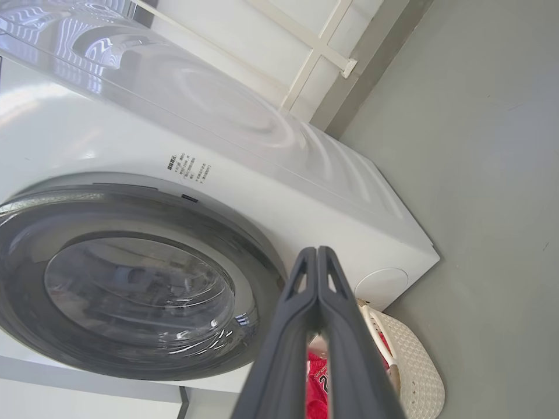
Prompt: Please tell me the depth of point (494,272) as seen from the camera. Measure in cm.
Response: approximately 40.2 cm

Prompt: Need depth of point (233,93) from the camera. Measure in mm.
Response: approximately 563 mm

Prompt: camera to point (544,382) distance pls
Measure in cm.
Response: approximately 29.8 cm

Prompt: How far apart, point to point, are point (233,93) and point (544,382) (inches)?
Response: approximately 25.6 in

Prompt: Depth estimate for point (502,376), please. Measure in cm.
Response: approximately 34.3 cm

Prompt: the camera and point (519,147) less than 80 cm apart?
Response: yes

